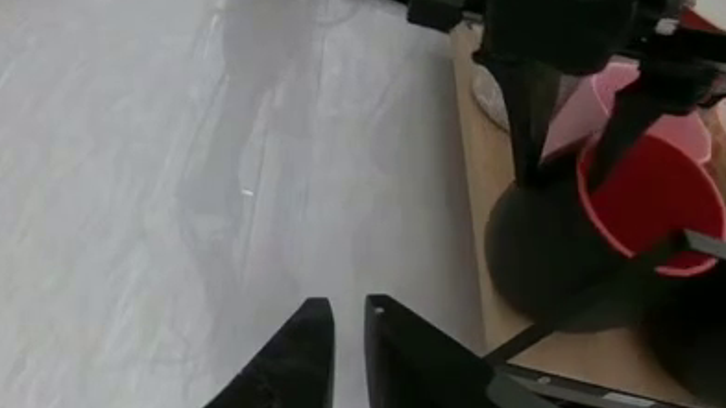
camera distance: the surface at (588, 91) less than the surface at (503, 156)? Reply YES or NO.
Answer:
YES
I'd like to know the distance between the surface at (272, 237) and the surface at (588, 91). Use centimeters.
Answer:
21.8 centimetres
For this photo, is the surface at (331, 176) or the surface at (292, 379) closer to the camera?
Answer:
The surface at (292, 379)
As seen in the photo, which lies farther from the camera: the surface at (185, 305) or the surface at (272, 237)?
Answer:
The surface at (272, 237)
